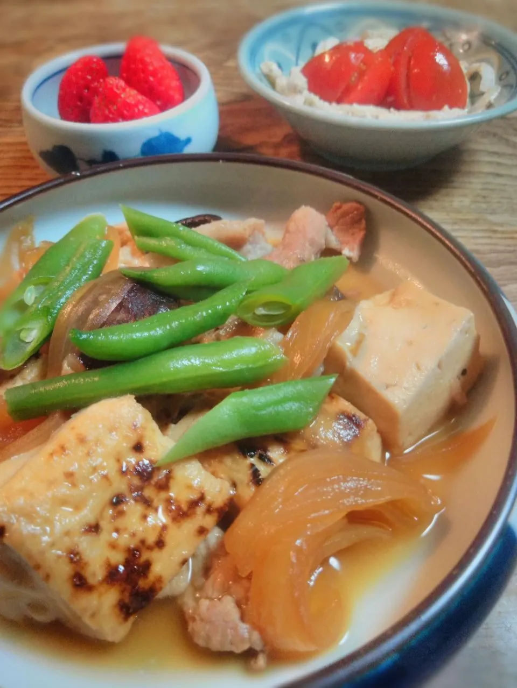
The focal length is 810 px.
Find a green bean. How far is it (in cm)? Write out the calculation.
Pixel: (151, 376)
Edges: (7, 403), (281, 354)
Size in pixels = √((281 − 7)² + (403 − 354)²) = 278 px
Actual size ≈ 7.5 cm
Depth = focal length × actual size ÷ size in pixels = 810 × 7.5 ÷ 278 = 21.9 cm
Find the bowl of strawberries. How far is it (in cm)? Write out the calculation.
Pixel: (118, 106)
Edges: (22, 117), (214, 93)
Size in pixels = √((214 − 22)² + (117 − 93)²) = 193 px
Actual size ≈ 7.4 cm
Depth = focal length × actual size ÷ size in pixels = 810 × 7.4 ÷ 193 = 31.1 cm
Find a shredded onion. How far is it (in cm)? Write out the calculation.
Pixel: (313, 536)
Edges: (251, 624), (373, 461)
Size in pixels = √((373 − 251)² + (624 − 461)²) = 204 px
Actual size ≈ 5.1 cm
Depth = focal length × actual size ÷ size in pixels = 810 × 5.1 ÷ 204 = 20.2 cm
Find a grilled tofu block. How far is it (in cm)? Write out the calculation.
Pixel: (279, 448)
Edges: (202, 462), (374, 425)
Size in pixels = √((374 − 202)² + (462 − 425)²) = 176 px
Actual size ≈ 4.8 cm
Depth = focal length × actual size ÷ size in pixels = 810 × 4.8 ÷ 176 = 22.1 cm
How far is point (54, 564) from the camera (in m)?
0.184
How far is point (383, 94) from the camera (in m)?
0.332
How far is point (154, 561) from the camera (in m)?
0.194
